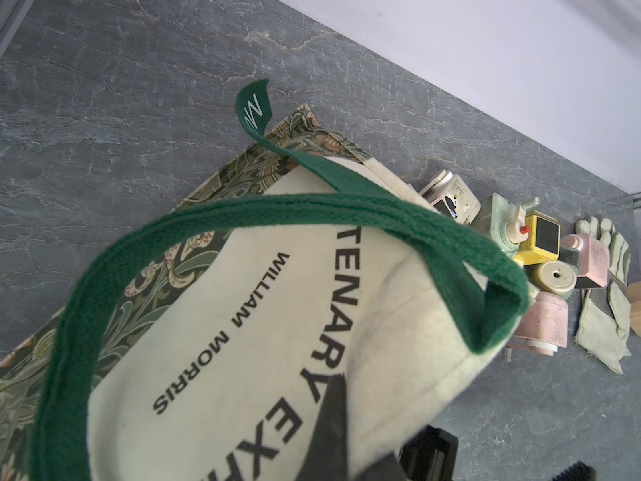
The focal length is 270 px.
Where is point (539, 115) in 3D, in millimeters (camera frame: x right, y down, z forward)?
(410, -218, 466)

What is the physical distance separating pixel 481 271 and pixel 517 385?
45.5 cm

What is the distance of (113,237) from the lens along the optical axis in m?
0.280

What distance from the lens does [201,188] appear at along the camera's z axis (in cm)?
30.3

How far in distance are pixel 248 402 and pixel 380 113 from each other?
1.300 feet

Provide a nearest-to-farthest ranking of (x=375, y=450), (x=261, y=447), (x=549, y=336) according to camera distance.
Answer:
(x=375, y=450)
(x=261, y=447)
(x=549, y=336)

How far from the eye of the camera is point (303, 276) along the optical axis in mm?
126

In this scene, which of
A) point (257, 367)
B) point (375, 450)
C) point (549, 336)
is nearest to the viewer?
point (375, 450)

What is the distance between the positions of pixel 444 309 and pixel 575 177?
0.706m

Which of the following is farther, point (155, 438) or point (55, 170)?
point (55, 170)

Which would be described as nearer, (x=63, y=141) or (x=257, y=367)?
(x=257, y=367)

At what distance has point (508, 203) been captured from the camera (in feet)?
1.183

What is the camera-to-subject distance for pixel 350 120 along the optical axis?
15.07 inches

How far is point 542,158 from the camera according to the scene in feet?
1.673

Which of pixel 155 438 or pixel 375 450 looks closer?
pixel 375 450

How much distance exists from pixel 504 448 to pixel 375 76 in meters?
0.555

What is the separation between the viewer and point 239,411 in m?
0.109

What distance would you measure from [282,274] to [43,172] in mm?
287

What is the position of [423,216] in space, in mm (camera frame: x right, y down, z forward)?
(35, -8, 89)

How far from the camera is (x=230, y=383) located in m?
0.120

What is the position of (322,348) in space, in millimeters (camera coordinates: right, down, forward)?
(1, 37, 101)

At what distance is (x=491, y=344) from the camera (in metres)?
0.073

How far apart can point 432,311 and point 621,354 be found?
700 mm
